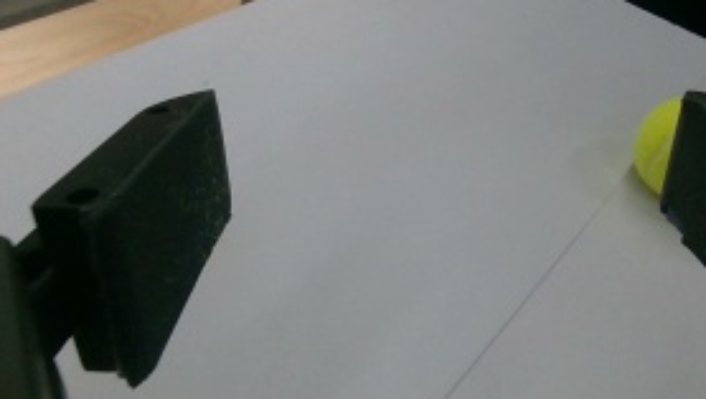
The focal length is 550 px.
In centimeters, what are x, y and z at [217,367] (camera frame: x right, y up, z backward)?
(-5.6, -7.0, -24.1)

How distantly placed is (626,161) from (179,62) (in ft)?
0.997

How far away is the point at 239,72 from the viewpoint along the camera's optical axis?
0.373 meters

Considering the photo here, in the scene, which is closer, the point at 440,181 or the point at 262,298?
the point at 262,298

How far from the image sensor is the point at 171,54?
1.252 feet

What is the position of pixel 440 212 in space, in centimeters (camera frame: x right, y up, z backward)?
(4.9, -0.7, -30.5)

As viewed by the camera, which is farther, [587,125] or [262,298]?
[587,125]

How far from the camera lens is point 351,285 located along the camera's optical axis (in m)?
0.271

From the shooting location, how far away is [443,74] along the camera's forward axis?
1.281 ft

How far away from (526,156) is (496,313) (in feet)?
0.392

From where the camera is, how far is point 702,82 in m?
0.415

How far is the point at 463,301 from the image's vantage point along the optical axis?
10.59 inches

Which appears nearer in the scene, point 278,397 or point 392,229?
point 278,397

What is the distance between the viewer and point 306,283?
0.270 meters

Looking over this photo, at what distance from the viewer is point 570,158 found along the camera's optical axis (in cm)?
34.3

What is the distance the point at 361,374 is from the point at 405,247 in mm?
72

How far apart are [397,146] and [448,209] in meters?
0.056

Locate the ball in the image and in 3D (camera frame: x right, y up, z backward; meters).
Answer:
(653, 138), at (0.173, 0.035, -0.298)
